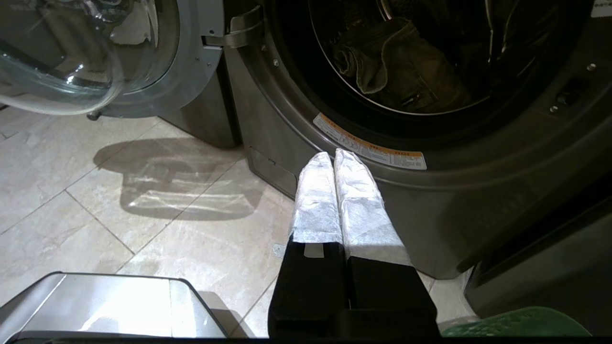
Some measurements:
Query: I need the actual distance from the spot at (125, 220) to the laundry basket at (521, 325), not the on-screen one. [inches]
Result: I get 36.4 in.
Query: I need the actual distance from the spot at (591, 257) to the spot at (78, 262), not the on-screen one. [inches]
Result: I get 41.5 in.
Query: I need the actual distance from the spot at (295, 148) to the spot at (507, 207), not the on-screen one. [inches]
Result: I get 16.3 in.
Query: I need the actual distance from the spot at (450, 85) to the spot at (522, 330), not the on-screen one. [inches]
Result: I get 17.8 in.
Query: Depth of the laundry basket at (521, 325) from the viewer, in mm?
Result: That's 514 mm.
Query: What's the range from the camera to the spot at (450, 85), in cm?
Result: I'd say 58.7 cm.
